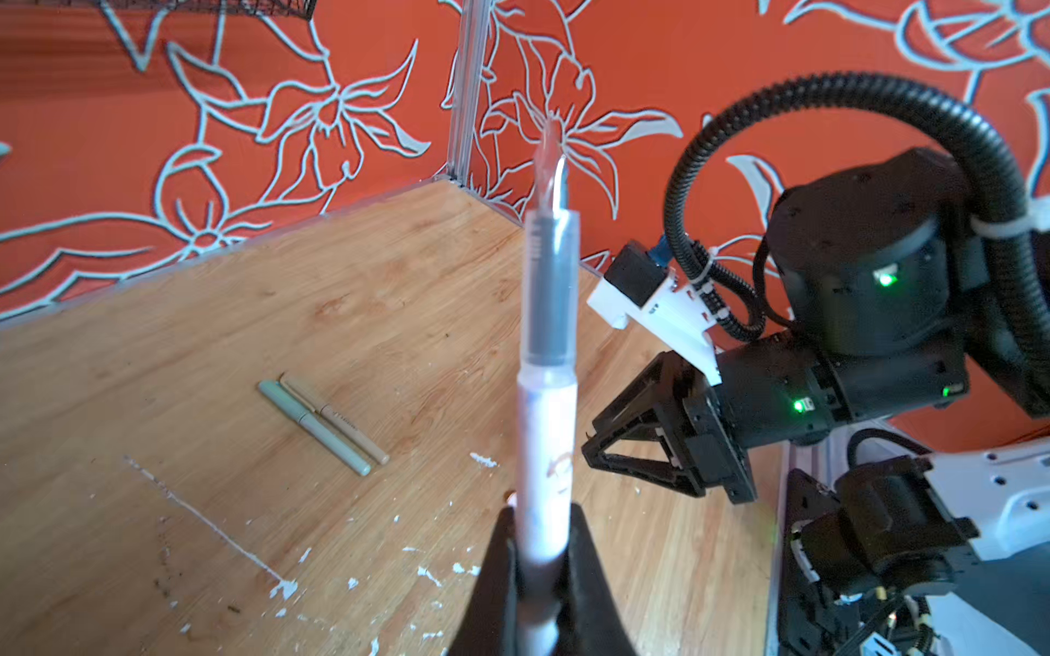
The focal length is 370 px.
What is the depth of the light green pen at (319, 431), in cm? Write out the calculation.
Physical size: about 13.9 cm
Edge pixels: (261, 381), (368, 473)
Size in the image = sqrt((368 - 261)^2 + (473 - 381)^2) = 141 px
Depth = focal length * physical size / size in the image = 370 * 13.9 / 141 = 36.5 cm
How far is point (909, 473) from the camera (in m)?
0.310
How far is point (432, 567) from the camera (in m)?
0.304
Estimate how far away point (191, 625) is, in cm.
24.8
